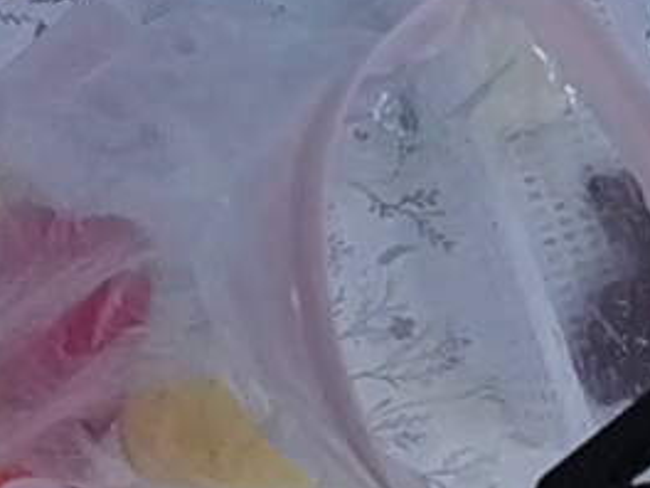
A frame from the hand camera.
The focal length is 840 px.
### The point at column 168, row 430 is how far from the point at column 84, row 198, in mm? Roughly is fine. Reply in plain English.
The real-world distance between the point at column 84, row 198 and the point at column 168, row 430 is approximately 94 mm.

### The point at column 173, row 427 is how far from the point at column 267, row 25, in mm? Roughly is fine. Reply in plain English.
The real-world distance between the point at column 267, row 25 and the point at column 173, row 427 is approximately 227 mm.

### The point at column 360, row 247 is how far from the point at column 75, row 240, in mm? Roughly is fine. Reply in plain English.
The real-world distance between the point at column 75, row 240 and the point at column 360, row 247 is approximately 160 mm.

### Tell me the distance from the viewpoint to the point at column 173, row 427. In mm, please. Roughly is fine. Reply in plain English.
The point at column 173, row 427 has a depth from the camera of 289 mm.

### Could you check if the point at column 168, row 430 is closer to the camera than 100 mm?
No

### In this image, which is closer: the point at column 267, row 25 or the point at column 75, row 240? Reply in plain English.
Of the point at column 267, row 25 and the point at column 75, row 240, the camera is closer to the point at column 75, row 240.

